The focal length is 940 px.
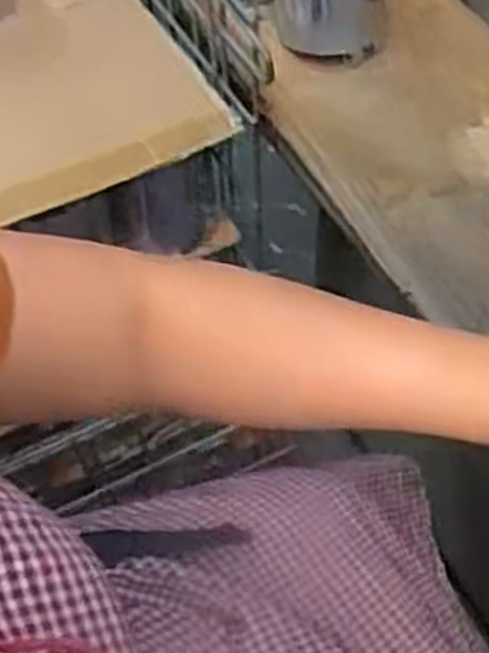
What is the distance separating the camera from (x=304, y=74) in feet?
2.46

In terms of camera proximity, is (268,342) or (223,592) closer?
(268,342)

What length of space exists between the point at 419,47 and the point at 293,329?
0.41 meters

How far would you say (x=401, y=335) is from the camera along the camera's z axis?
0.47 m

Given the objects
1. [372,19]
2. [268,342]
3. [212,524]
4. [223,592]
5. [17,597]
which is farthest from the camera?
[372,19]

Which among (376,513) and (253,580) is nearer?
(253,580)

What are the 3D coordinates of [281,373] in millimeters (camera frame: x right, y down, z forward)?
(18, 22, 451)

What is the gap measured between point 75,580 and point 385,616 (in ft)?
1.23

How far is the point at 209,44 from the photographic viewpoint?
762mm

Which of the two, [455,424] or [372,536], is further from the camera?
[372,536]

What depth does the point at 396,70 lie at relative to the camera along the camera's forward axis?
747mm

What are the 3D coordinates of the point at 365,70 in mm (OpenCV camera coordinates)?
(97, -204, 747)

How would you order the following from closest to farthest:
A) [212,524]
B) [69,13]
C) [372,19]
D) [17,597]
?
1. [17,597]
2. [212,524]
3. [372,19]
4. [69,13]

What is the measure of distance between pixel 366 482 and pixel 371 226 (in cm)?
24.9

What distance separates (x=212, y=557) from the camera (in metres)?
0.63

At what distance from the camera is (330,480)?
0.75m

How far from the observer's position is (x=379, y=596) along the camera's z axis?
0.69 meters

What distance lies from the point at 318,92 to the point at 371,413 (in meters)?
0.35

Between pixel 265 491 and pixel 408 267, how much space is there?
0.675 ft

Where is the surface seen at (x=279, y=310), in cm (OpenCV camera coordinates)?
(1.7, -0.8, 46.4)

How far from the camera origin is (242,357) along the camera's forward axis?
44.6 cm

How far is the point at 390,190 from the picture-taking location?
0.67 meters

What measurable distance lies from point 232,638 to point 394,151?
35.8 cm
